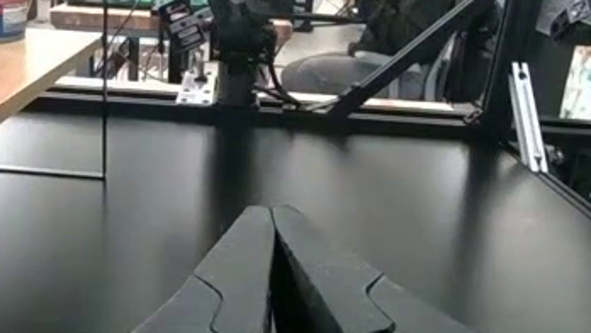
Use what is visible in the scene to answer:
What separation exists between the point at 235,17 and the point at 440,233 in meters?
0.29

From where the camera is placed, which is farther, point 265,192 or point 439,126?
point 439,126

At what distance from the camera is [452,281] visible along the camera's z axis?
45.0 cm

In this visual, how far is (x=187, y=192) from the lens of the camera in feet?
1.76

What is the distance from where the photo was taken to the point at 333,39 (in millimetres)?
2355

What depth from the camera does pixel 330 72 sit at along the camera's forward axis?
222.3 centimetres

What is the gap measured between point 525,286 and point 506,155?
0.32 meters

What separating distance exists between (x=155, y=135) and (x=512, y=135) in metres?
0.48

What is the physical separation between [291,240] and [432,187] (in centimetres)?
55.0

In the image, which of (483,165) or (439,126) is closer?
(483,165)

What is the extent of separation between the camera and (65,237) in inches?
17.18

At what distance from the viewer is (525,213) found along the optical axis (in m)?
0.59

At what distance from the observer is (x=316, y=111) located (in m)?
0.78

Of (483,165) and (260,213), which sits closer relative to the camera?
(260,213)

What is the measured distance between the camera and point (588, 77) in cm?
329.7

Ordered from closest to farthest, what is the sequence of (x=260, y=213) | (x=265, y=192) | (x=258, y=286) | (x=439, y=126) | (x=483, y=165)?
1. (x=258, y=286)
2. (x=260, y=213)
3. (x=265, y=192)
4. (x=483, y=165)
5. (x=439, y=126)

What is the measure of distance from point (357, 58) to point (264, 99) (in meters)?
1.49

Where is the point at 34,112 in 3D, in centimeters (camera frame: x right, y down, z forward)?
(-35.4, -7.2, 70.4)

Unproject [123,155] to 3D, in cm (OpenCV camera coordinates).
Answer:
(-19.5, -1.2, 60.3)

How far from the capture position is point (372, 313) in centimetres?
6.7

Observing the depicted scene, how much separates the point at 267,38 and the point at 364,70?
5.059 ft

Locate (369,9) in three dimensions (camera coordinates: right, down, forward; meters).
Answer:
(0.287, -0.629, 2.221)

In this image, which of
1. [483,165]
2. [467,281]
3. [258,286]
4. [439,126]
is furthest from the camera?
[439,126]
